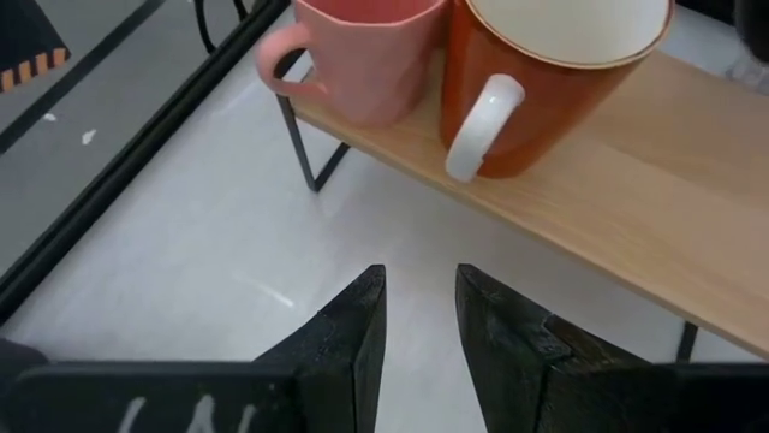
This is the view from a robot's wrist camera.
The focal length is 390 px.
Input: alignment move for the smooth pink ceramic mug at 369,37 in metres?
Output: 0.02 left, 0.07 up
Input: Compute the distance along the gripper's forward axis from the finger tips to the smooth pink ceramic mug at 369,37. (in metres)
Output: 0.11
